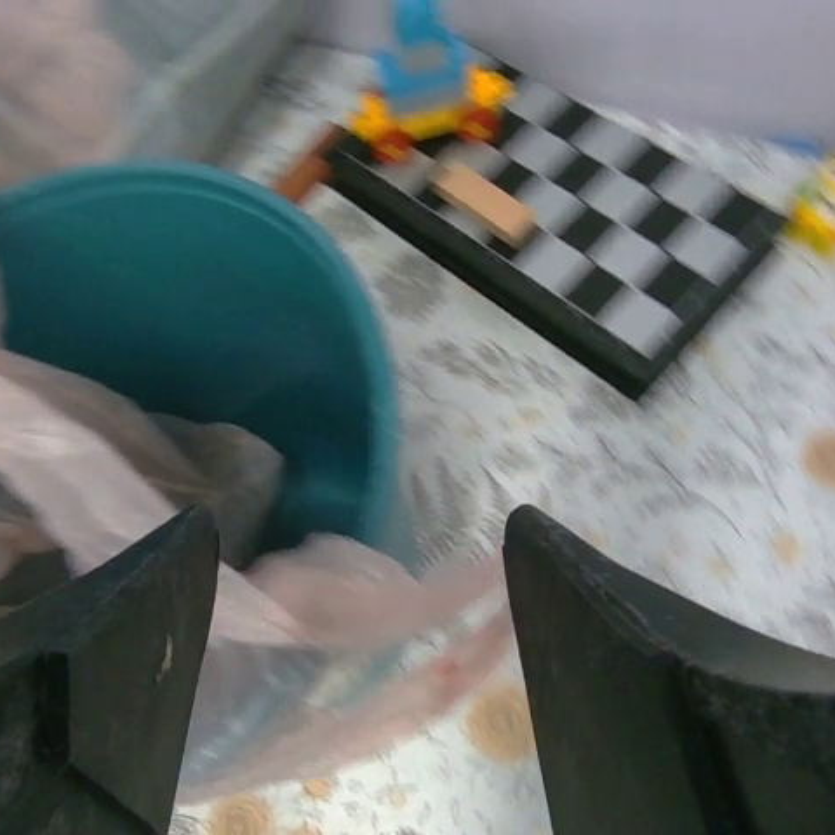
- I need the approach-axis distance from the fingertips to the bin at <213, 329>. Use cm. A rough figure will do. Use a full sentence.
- The bin at <213, 329> lies ahead of the gripper tips, along the gripper axis, by 19 cm.
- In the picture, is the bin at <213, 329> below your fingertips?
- No.
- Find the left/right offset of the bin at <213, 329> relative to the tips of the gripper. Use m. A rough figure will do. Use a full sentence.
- Measured left/right from the fingertips, the bin at <213, 329> sits 0.07 m to the left.
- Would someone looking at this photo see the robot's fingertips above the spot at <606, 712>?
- Yes.
